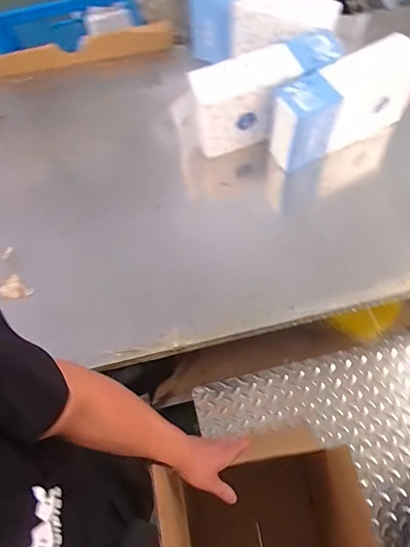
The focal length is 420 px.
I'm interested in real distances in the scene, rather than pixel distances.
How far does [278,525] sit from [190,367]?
1.767ft

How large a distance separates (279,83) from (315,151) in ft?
0.509

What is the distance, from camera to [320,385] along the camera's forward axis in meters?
1.026

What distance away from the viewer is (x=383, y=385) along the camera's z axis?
3.319 ft

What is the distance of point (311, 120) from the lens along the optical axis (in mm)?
818

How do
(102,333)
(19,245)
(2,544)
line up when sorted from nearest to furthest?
(2,544) < (102,333) < (19,245)

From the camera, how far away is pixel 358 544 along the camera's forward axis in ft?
1.879

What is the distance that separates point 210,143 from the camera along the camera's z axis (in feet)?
3.013

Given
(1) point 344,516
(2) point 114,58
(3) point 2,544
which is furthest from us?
(2) point 114,58

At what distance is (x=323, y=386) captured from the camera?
1025 millimetres

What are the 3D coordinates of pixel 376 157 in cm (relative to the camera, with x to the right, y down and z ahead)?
(42.2, -27.9, 102.6)

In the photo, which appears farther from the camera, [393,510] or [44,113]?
[44,113]

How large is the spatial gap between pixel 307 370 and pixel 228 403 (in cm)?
21.6

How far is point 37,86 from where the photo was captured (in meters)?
1.100

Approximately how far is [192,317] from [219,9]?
68.7 centimetres

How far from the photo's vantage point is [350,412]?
99.4 cm

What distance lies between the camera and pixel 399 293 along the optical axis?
80.6 cm

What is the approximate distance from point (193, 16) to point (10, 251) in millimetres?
671

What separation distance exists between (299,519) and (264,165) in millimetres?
836

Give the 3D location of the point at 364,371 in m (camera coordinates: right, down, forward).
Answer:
(0.408, 0.251, 1.030)

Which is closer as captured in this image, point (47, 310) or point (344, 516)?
point (344, 516)

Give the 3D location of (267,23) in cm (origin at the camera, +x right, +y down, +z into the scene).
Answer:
(14.4, -55.2, 97.6)
